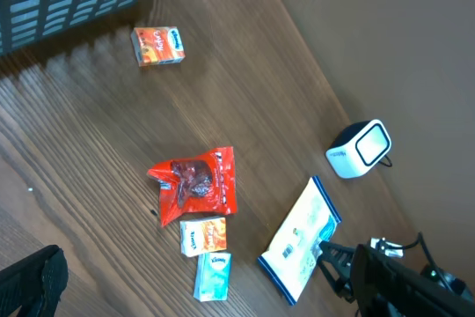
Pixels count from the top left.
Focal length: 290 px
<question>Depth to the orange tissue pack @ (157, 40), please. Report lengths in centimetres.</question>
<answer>43.6 centimetres</answer>
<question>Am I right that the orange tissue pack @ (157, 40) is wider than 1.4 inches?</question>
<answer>yes</answer>
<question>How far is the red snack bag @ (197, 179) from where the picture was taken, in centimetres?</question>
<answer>42.6 centimetres</answer>
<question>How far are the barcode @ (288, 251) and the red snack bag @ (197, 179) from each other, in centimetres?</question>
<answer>26.7 centimetres</answer>
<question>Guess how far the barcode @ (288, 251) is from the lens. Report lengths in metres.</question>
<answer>0.561 metres</answer>
